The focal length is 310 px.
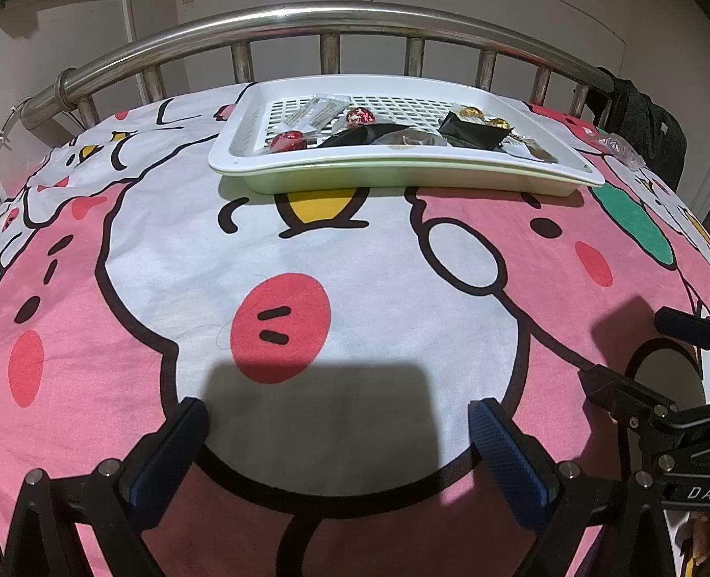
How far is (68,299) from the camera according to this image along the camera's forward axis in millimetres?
127

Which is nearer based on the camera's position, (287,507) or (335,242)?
(287,507)

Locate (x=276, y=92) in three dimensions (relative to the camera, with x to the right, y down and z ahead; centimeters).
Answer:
(-9.2, -24.2, 32.2)

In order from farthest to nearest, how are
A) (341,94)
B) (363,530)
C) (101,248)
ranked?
(341,94) → (101,248) → (363,530)

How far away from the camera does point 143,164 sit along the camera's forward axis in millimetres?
237

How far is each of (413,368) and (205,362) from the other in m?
0.088

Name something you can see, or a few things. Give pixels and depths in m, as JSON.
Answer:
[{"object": "tray", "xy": [242, 164], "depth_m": 0.161}]

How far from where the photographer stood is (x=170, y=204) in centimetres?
18.7

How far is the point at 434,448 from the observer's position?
102 mm

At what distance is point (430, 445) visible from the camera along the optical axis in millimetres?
103

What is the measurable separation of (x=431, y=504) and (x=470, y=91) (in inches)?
17.89

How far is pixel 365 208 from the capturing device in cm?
19.1

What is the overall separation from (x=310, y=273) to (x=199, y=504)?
11.6 centimetres

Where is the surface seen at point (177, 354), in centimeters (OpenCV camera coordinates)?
(-7.9, 2.8, 12.2)

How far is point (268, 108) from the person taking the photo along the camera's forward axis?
12.03 inches

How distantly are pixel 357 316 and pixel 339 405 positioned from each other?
4.2 centimetres

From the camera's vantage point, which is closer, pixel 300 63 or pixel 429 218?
pixel 429 218

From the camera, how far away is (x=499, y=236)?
18.3 centimetres
